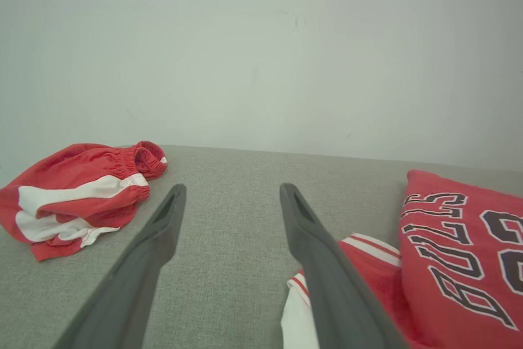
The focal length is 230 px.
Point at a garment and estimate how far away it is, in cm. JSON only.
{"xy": [69, 201], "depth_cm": 22.2}
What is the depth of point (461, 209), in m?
0.25
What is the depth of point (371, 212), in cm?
29.6
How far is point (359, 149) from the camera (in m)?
0.63
